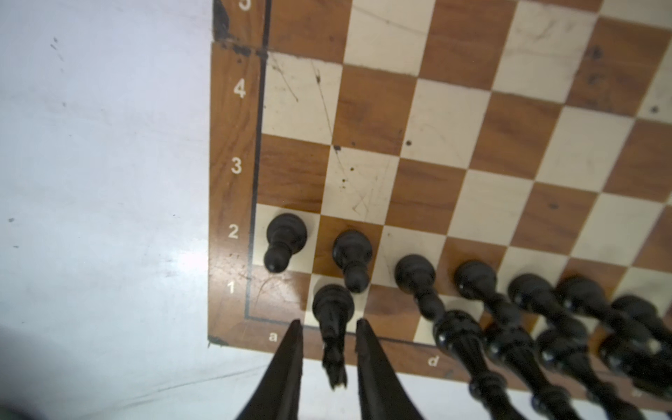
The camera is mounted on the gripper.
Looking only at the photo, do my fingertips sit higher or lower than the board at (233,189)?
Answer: lower
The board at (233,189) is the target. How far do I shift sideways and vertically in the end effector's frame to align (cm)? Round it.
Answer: left 4; up 5
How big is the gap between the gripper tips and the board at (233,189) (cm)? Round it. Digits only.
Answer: 6
